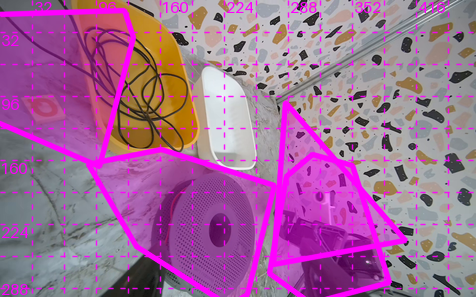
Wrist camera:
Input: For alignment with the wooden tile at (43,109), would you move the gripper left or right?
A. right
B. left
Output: B.
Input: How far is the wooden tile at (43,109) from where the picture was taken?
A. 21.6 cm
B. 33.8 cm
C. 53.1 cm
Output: A.
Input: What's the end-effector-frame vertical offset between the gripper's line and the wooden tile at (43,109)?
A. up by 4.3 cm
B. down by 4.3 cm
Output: A.
